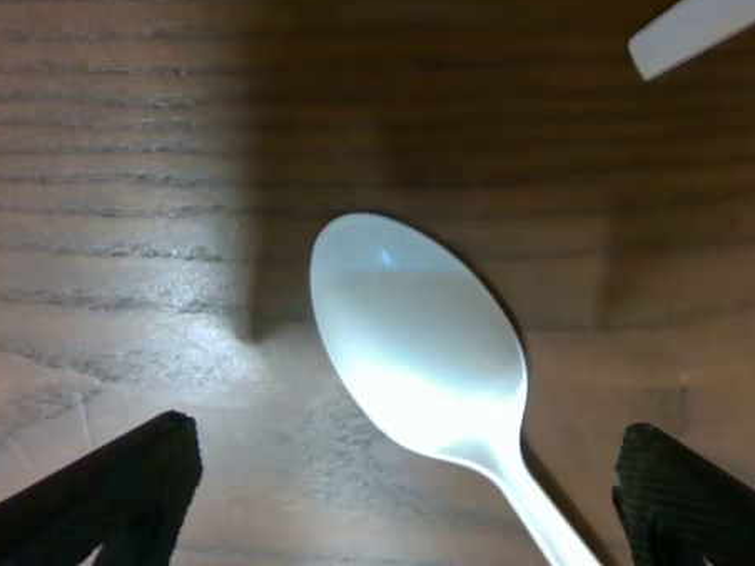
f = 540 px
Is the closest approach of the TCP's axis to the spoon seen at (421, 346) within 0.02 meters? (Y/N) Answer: Y
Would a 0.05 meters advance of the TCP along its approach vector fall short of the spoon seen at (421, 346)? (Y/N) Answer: N
